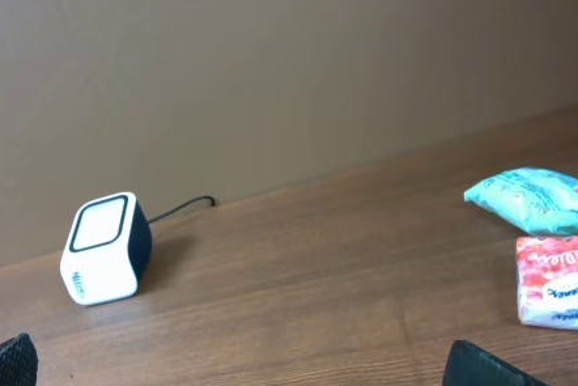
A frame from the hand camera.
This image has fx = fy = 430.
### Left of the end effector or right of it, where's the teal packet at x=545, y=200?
Confirmed: right.

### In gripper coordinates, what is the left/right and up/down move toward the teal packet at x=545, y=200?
It's 26.0 cm right and 7.6 cm down.

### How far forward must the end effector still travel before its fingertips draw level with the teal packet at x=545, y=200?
26.0 cm in the pointing direction.

